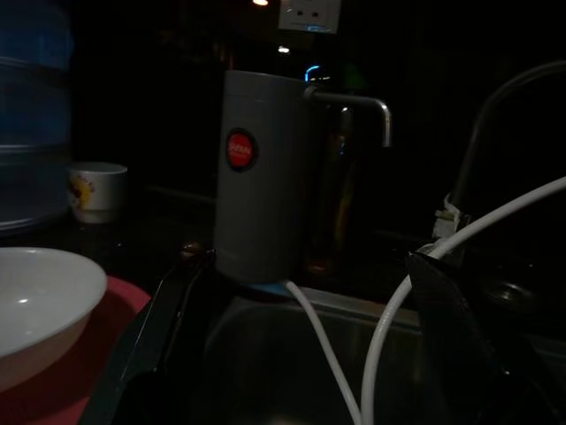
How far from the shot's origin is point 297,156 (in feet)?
1.300

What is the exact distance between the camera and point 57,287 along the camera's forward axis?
30.7 cm

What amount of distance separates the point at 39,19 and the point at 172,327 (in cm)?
55.7

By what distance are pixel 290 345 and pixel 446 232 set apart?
0.799 feet

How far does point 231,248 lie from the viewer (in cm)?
43.0

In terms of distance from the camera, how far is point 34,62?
1.574 ft

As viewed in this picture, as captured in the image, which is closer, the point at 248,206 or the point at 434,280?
the point at 434,280

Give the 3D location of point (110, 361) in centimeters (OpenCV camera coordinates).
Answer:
(-3.1, 2.8, 6.5)

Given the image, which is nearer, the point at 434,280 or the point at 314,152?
the point at 434,280

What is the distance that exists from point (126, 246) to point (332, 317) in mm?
289

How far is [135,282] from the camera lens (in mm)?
404

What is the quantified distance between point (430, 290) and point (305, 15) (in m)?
0.476

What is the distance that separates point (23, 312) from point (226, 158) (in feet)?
0.778

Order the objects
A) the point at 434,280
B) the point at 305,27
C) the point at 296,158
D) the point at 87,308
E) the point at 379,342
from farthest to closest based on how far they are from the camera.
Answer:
the point at 305,27 → the point at 296,158 → the point at 379,342 → the point at 87,308 → the point at 434,280

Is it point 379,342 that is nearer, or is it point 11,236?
point 379,342

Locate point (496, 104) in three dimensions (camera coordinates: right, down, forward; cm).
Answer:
(24.6, -11.8, 40.6)

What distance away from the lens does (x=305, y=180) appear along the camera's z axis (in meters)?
0.417

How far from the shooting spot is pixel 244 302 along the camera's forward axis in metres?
0.448

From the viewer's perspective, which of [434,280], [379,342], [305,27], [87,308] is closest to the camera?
[434,280]

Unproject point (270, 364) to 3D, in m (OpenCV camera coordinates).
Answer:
(-0.015, 0.194, 0.440)

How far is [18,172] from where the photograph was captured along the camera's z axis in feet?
1.501

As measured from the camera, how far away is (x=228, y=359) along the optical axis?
0.404m

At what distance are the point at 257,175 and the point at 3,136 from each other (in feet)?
1.101
